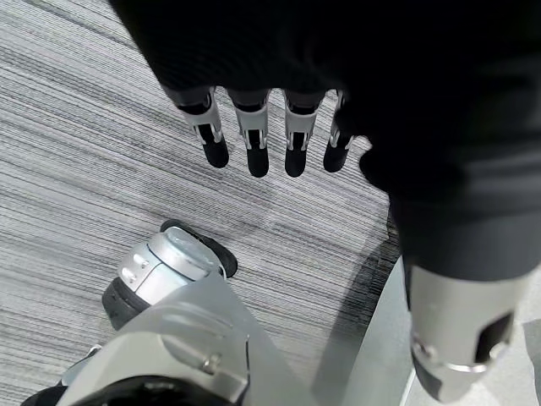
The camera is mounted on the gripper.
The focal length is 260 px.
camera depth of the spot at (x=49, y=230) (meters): 0.479
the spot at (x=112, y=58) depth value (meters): 0.476
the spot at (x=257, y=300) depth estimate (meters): 0.561
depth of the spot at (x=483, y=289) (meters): 0.066
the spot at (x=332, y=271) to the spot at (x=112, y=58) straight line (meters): 0.592
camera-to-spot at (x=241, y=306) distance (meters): 0.226
